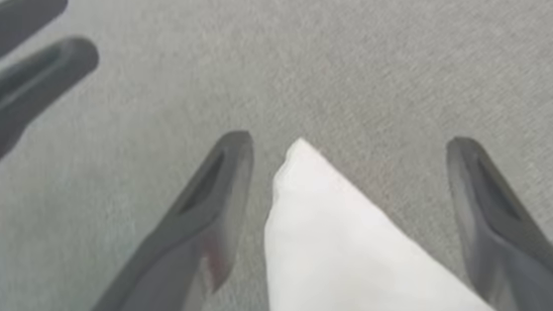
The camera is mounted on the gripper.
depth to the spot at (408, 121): 9.3 inches
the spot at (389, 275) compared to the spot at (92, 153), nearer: the spot at (389, 275)
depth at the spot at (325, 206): 8.0 inches
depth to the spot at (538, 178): 8.1 inches
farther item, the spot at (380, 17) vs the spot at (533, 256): the spot at (380, 17)
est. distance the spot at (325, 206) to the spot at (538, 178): 3.7 inches
